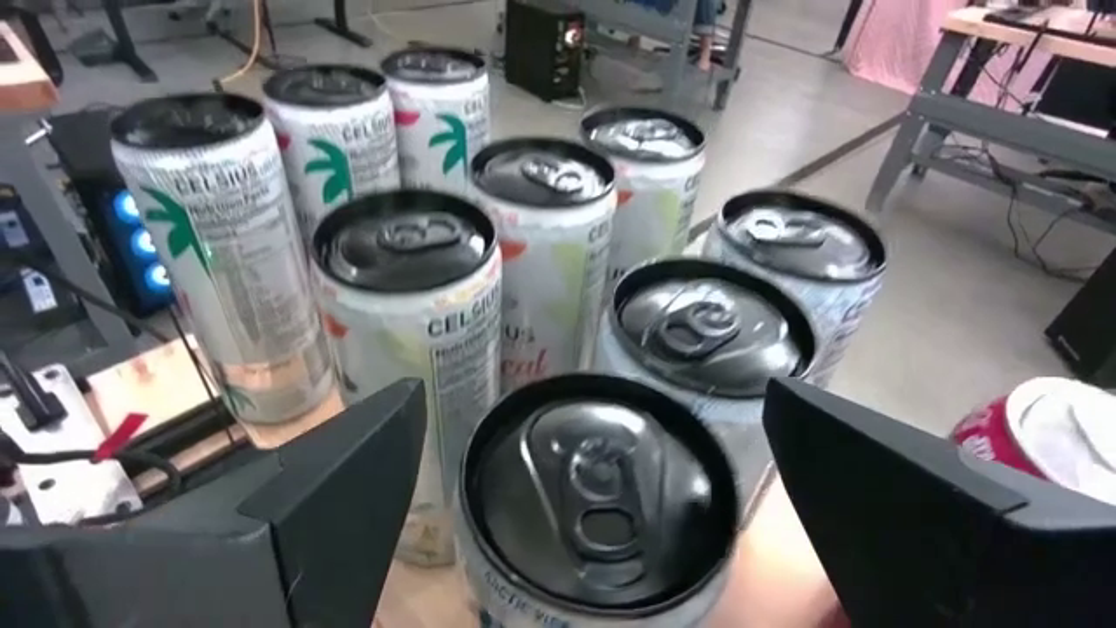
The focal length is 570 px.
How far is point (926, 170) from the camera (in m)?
2.85
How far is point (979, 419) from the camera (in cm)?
18.5
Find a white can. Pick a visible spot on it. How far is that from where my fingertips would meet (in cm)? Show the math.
Where the fingertips would meet: pixel (609, 406), depth ≈ 10.9 cm
White can: pixel (600, 498), depth ≈ 10.8 cm
Ahead = object depth - fingertip depth = 10.8 - 10.9 = -0.1 cm
Right of the fingertips ≈ -0.2 cm
Down from the fingertips ≈ 1.7 cm
Straight-line distance = sqrt(ahead^2 + right^2 + down^2) = sqrt((-0.1)^2 + (-0.2)^2 + 1.7^2) = 1.7 cm
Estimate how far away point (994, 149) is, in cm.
242.5
